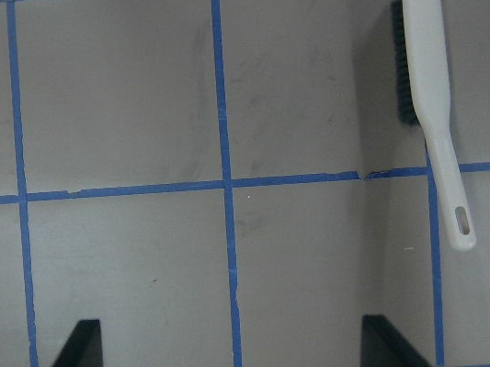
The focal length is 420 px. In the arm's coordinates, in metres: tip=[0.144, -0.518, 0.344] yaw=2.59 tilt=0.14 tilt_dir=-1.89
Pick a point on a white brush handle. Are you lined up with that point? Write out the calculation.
White brush handle: at (421, 0)
Spot straight below the gripper: (219, 234)
Error right in the picture ≈ 0.220 m
Error up in the picture ≈ 0.251 m
Picture right, in the arm's axes = (cos(yaw), sin(yaw)) = (cos(2.59), sin(2.59)) = (-0.852, 0.524)
Picture up, in the arm's axes = (-sin(yaw), cos(yaw)) = (-0.524, -0.852)
Move = error right * picture right + error up * picture up = 0.220 * (-0.852, 0.524) + 0.251 * (-0.524, -0.852) = (-0.319, -0.099) m
New position = tip + move = (0.144, -0.518) + (-0.319, -0.099) = (-0.175, -0.617) m
Distance to move = sqrt((-0.319)^2 + (-0.099)^2) = 0.334 m
Lined up (within 0.02 m)? 0.334 >= 0.02, so no
